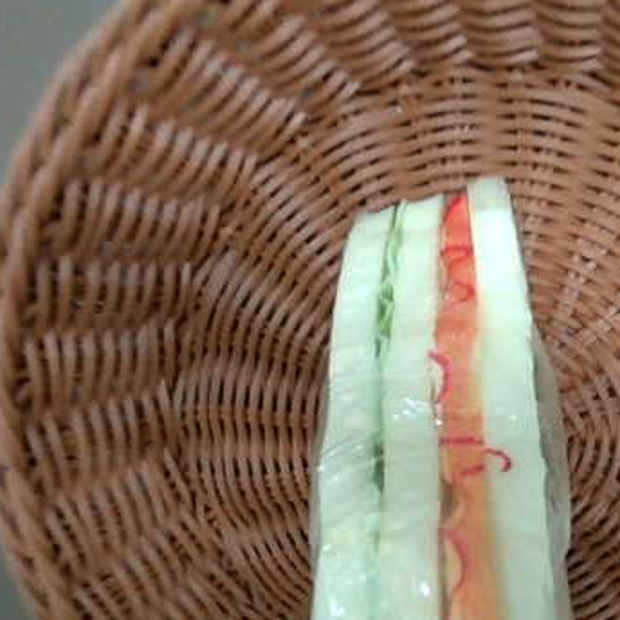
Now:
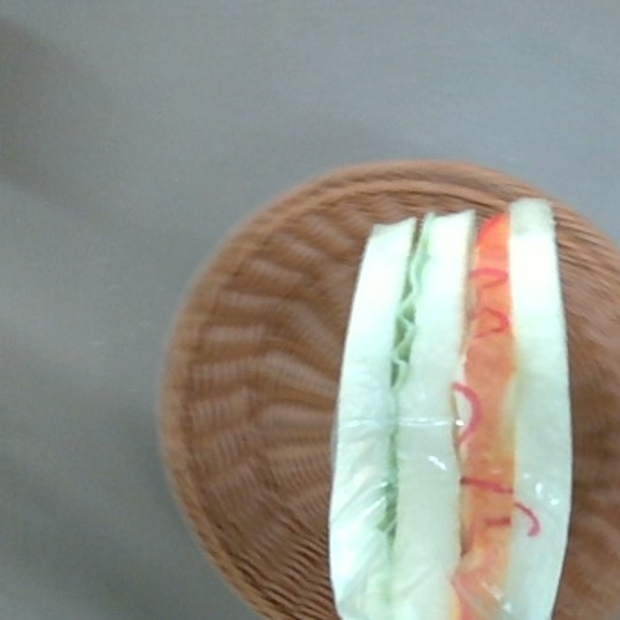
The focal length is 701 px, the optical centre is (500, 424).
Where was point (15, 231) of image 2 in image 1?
out of view
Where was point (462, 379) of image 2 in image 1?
moved
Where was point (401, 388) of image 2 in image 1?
moved
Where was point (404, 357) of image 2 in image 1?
moved
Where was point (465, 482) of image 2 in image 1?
moved
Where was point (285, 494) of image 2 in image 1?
[218, 527]
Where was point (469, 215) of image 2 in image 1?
moved
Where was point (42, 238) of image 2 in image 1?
out of view
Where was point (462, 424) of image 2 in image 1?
moved
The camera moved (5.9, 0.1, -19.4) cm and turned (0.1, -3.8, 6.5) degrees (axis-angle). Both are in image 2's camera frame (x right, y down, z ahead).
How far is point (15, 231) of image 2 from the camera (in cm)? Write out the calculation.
Same point in image 1: out of view, so can't triangulate
Estimated depth ≈ 43.3 cm
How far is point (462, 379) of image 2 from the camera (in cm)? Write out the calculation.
Same point in image 1: it moved, so can't triangulate
Estimated depth ≈ 14.4 cm
